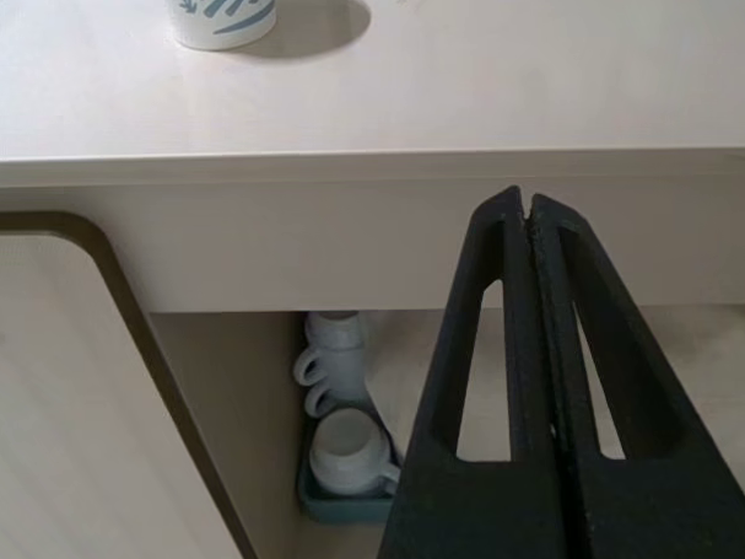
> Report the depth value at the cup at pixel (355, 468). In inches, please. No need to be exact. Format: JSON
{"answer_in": 28}
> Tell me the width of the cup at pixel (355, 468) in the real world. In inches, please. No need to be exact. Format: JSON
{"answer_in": 3}
